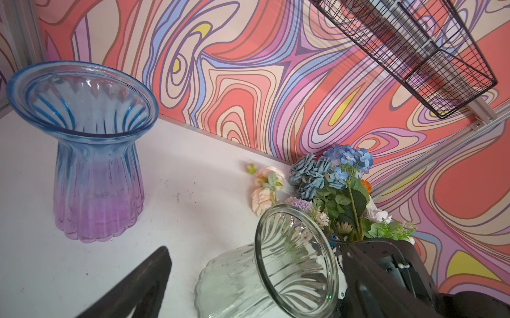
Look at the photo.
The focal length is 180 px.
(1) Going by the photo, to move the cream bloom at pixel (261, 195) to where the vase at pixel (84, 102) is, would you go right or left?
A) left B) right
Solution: A
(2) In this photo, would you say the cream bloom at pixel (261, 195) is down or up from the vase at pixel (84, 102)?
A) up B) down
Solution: B
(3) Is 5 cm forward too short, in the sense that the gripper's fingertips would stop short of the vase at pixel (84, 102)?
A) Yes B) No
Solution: A
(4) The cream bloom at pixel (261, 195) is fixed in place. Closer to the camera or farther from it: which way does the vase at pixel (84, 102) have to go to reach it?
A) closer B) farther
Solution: B
